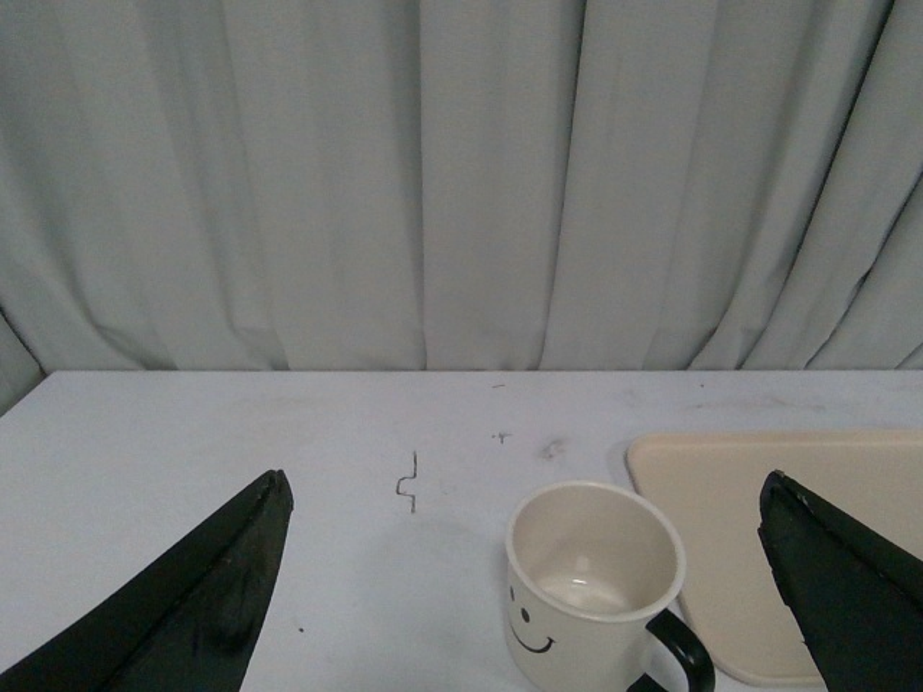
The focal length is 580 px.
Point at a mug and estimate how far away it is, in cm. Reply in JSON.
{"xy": [594, 554], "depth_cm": 37.6}
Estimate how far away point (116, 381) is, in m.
0.593
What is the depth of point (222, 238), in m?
0.502
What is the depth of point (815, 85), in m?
0.444
